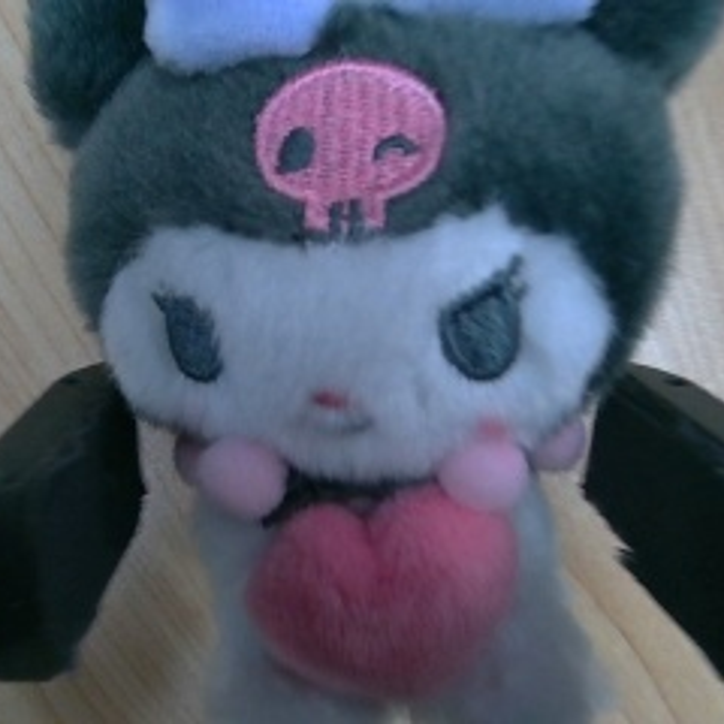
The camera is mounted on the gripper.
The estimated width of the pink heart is 22 millimeters.
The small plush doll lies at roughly 55 millimeters from the camera.
